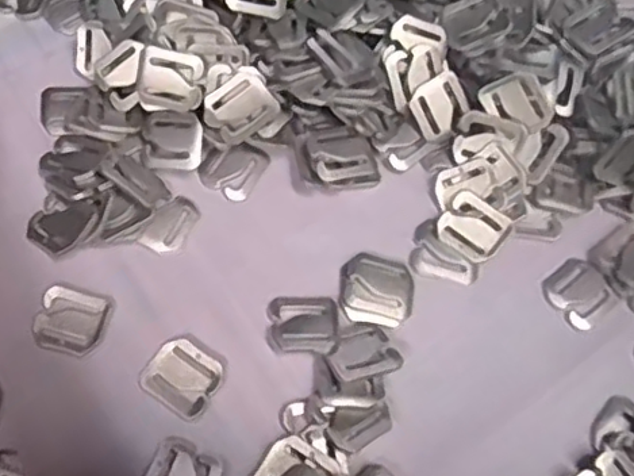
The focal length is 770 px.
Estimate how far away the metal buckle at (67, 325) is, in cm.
42.7
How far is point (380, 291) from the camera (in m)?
0.443
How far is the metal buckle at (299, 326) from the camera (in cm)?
43.3
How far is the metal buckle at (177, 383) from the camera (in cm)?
41.8
